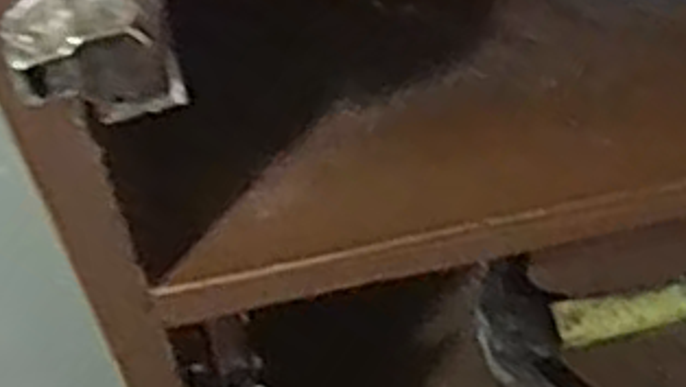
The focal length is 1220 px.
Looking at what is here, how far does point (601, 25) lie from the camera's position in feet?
1.437

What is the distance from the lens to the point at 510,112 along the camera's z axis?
42.7 cm

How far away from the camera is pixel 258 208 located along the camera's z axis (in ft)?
1.336

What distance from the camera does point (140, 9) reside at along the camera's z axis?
300mm

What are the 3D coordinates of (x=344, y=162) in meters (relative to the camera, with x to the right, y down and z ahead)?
(0.000, -0.010, 0.416)

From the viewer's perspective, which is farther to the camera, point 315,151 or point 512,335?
point 512,335

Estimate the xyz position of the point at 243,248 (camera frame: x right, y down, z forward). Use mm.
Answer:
(-32, 18, 400)

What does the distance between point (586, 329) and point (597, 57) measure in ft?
0.639

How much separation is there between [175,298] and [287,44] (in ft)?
0.694

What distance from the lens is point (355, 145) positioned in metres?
0.418

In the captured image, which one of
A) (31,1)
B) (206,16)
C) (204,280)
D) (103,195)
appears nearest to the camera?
(31,1)

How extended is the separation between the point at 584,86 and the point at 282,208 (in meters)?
0.116

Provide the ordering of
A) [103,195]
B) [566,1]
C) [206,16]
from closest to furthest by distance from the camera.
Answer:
[103,195] → [566,1] → [206,16]

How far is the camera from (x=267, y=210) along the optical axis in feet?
1.338

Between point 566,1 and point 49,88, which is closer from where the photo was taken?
point 49,88

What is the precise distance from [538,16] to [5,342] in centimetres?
103.3

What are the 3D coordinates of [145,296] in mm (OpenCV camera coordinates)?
(-62, 32, 387)

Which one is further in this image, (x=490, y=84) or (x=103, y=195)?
(x=490, y=84)

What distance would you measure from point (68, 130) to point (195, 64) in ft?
0.823

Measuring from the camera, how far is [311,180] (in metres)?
0.413

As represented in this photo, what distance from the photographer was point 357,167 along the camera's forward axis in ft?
1.366

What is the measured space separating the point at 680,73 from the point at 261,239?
0.160m

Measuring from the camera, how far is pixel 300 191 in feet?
1.350
